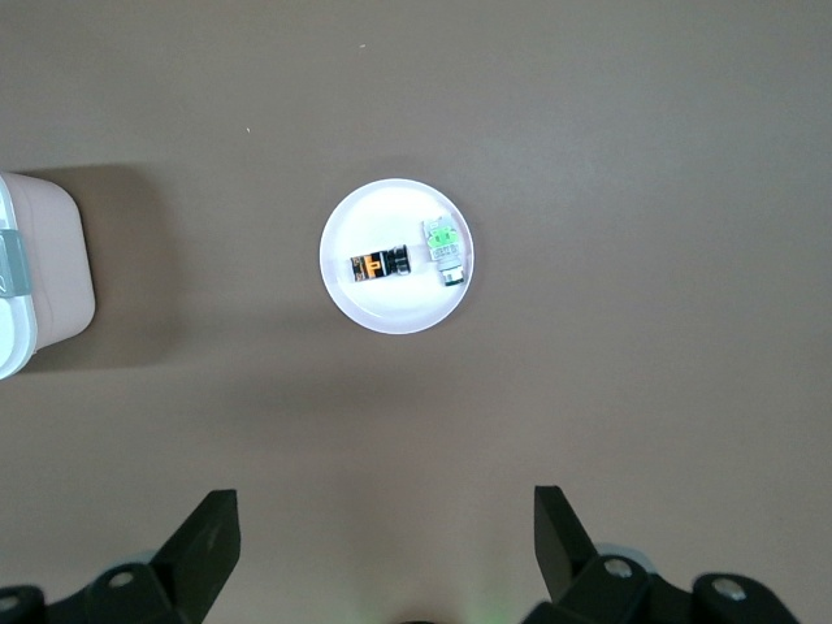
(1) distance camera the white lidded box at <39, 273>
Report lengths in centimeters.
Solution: 53.2 centimeters
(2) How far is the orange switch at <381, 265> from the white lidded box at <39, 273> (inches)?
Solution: 14.4 inches
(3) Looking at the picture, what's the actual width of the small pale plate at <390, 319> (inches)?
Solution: 7.3 inches
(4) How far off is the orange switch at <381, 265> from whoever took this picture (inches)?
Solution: 23.0 inches
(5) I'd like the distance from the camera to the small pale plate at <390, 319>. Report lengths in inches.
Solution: 24.6 inches
